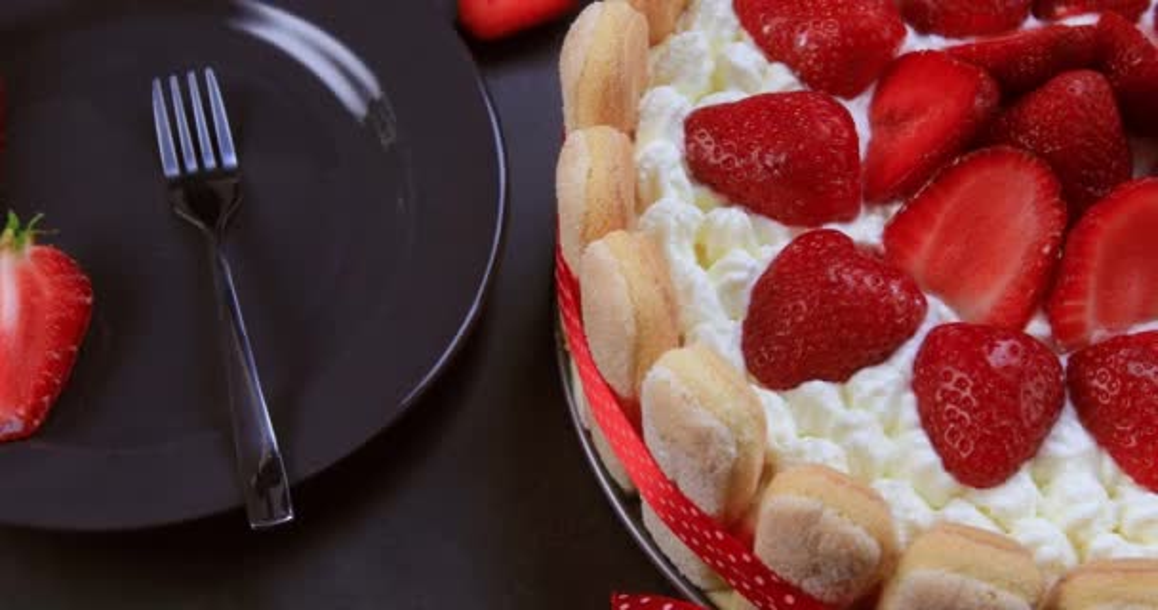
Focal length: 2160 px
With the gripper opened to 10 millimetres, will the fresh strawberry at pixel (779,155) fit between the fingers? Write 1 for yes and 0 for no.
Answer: 0
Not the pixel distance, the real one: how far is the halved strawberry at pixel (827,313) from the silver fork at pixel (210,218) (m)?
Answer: About 0.203 metres.
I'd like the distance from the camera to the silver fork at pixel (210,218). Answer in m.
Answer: That's 0.630 metres.
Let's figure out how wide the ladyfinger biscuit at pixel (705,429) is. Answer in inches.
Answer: I'd estimate 1.1 inches.
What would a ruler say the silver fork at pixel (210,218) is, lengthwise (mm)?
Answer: Looks like 127 millimetres.
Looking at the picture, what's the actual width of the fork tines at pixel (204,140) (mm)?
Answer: It's about 22 millimetres across.
